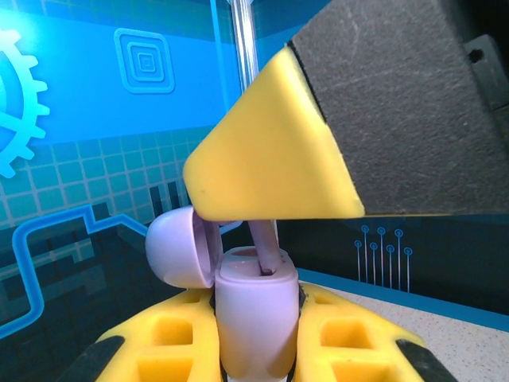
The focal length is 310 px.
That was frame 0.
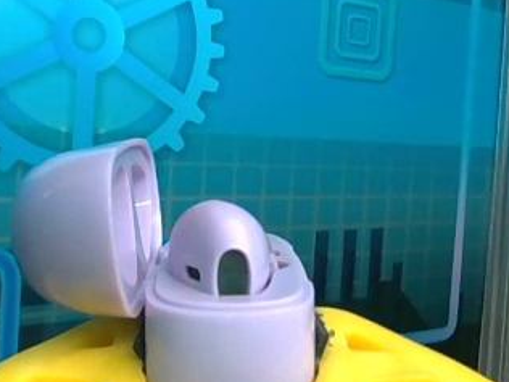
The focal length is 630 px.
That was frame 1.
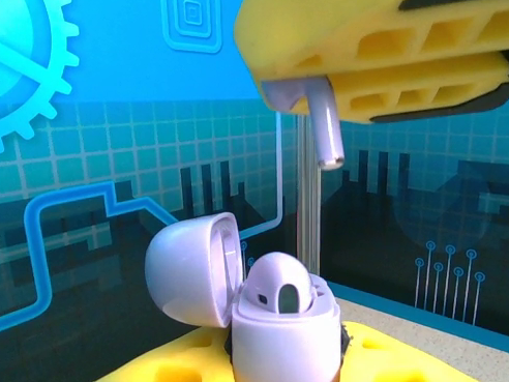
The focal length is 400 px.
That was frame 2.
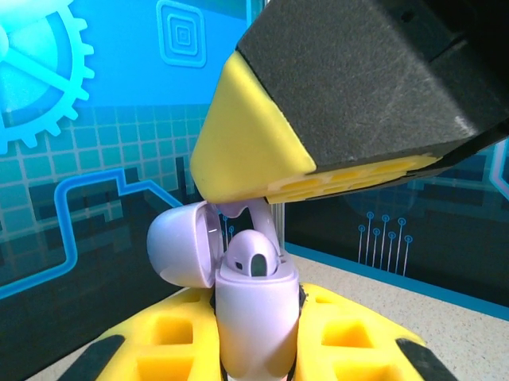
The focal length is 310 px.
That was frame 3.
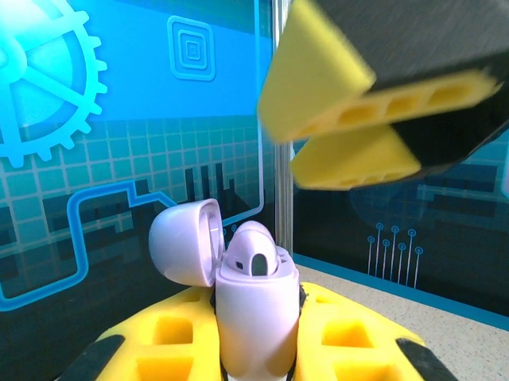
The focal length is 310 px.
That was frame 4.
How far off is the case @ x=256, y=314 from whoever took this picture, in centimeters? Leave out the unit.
6.6

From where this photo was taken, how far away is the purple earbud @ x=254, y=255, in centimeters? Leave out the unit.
7.1

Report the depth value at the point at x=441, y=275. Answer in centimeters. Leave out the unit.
68.1

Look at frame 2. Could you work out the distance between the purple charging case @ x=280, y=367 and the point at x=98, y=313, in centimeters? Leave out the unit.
58.2

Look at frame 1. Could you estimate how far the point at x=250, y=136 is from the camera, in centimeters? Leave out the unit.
68.1

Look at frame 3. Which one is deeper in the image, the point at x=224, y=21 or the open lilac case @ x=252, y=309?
point at x=224, y=21

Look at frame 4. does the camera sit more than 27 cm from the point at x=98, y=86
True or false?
true

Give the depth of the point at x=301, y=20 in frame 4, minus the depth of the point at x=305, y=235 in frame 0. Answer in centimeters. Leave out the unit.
-74.4

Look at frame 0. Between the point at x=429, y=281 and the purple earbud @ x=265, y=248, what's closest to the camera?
purple earbud @ x=265, y=248

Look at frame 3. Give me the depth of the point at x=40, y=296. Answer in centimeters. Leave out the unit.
47.6

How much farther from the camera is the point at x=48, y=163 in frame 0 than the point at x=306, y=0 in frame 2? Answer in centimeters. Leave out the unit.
40.3

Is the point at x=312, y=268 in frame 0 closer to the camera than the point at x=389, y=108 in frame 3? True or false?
false

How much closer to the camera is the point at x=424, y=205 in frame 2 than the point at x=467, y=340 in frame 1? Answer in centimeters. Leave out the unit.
18.0

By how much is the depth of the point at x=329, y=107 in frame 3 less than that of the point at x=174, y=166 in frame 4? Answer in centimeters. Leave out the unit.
56.5

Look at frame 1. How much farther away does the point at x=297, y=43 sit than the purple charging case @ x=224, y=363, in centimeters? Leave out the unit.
63.0

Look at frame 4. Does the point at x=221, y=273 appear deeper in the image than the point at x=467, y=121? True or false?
false

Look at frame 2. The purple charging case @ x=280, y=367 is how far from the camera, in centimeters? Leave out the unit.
6.4

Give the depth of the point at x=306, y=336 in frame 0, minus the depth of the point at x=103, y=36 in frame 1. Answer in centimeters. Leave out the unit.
-51.5

